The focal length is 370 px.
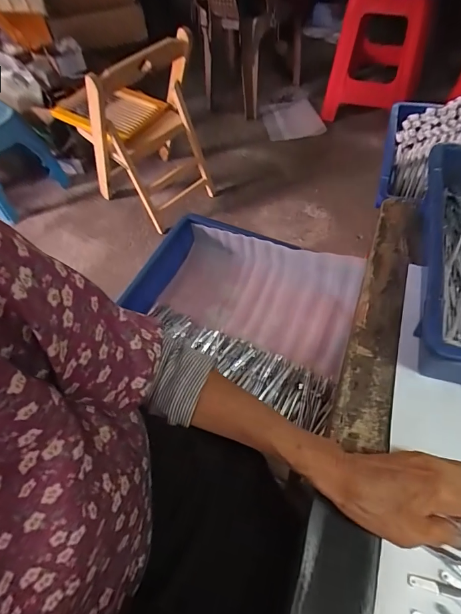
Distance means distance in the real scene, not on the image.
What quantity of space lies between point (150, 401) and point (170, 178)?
5.586 ft

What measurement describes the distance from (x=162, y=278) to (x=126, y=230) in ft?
3.048

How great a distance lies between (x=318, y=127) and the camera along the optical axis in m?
2.056

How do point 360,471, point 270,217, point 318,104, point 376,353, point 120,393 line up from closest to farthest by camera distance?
point 360,471, point 120,393, point 376,353, point 270,217, point 318,104

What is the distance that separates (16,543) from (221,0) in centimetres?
257.9

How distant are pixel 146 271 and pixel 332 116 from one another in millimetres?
1890

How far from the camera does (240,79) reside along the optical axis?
234.8 cm

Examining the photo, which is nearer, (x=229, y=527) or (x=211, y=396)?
(x=211, y=396)

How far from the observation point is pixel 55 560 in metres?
0.250

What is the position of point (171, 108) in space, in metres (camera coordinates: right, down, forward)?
(-0.248, -0.838, 1.573)

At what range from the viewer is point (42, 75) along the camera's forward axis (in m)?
2.076

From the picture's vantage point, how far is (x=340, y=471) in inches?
10.82

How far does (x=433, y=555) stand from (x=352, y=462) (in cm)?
9.5

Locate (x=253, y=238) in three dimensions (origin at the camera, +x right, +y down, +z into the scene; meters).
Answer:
(0.038, -0.113, 0.612)

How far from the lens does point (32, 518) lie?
238 millimetres

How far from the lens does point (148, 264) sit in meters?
0.772

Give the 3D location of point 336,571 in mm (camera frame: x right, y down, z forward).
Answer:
(78, 194, 274)

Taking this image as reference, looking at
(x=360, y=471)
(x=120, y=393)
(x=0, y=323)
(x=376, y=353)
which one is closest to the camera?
(x=0, y=323)

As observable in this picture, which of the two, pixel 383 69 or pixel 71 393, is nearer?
pixel 71 393

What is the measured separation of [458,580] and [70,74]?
7.908 feet

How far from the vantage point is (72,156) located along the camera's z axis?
1965 mm

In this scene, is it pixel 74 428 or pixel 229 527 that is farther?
pixel 229 527

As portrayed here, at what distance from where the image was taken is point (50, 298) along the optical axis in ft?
0.733
